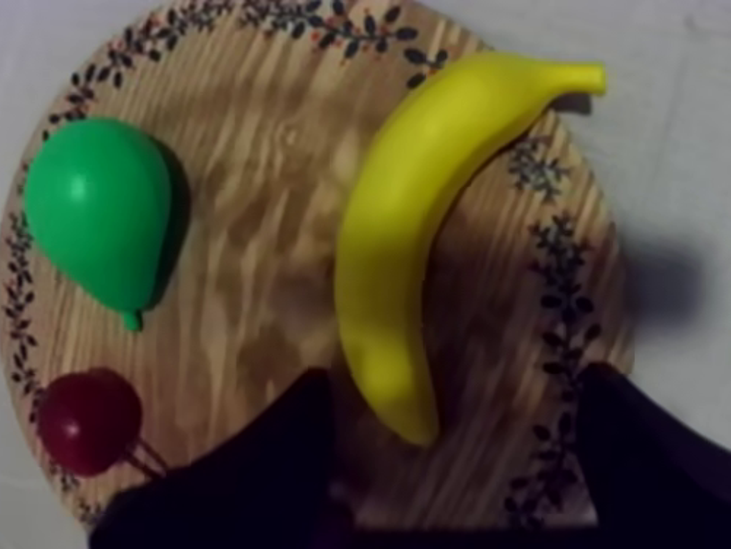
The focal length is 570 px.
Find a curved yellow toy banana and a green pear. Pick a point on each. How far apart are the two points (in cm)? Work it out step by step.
Curved yellow toy banana: pixel (409, 219), depth ~ 19.8 cm
Green pear: pixel (95, 205), depth ~ 18.7 cm
Difference in the image plane ~ 12.3 cm
Depth difference = 19.8 - 18.7 = 1.1 cm
Total distance = sqrt(difference in the image plane**2 + depth difference**2) = sqrt(12.3**2 + 1.1**2) = 12.3 cm
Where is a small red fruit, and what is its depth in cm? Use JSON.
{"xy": [88, 419], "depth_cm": 21.3}
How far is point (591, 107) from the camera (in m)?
0.221
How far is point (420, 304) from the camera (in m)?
0.212
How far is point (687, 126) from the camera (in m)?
0.216
